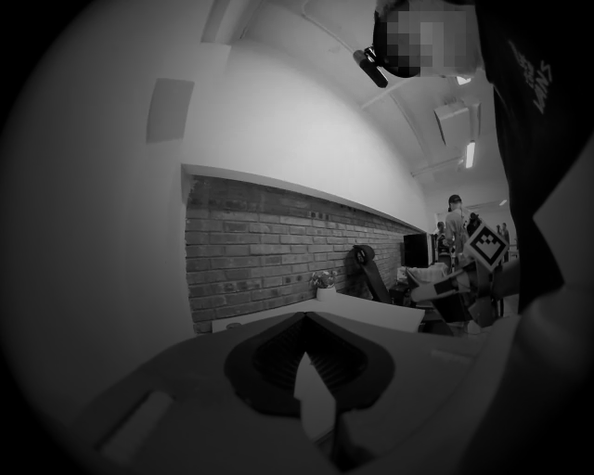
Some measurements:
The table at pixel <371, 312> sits six hundred eight millimetres from the camera.
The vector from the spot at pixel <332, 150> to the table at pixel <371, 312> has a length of one thousand forty-nine millimetres.
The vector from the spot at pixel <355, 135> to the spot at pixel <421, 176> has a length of three thousand fifty-four millimetres.
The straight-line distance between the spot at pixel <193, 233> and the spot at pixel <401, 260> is two thousand four hundred sixteen millimetres.
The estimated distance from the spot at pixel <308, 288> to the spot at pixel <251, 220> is five hundred twenty-nine millimetres.
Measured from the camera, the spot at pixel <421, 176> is two thousand seven hundred five millimetres away.
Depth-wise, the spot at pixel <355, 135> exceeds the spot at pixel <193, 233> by five hundred eighty-one millimetres.
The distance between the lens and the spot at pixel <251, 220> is six hundred ninety-six millimetres.
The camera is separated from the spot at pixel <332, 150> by eight hundred eighty-five millimetres.
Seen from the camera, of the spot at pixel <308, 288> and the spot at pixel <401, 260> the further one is the spot at pixel <401, 260>.
